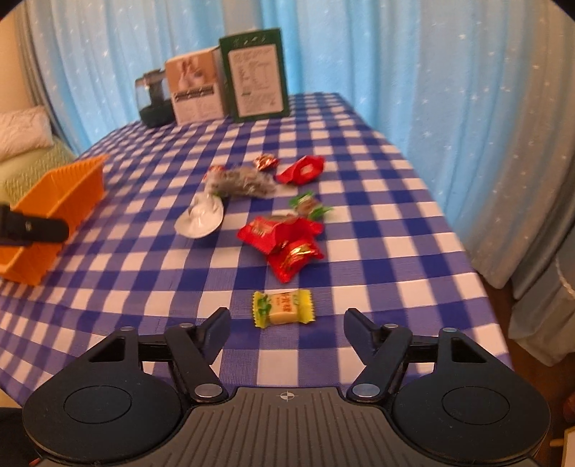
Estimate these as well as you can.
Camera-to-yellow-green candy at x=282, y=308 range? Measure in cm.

19.8cm.

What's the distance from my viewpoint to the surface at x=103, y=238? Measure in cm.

30.5cm.

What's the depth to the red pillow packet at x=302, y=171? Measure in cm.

32.6cm.

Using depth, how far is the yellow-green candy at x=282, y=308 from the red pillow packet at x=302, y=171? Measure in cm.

19.2cm.

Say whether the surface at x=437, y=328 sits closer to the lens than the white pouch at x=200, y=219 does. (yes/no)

Yes.

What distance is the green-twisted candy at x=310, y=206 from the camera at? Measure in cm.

27.9cm.

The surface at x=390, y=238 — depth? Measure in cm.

25.2cm.

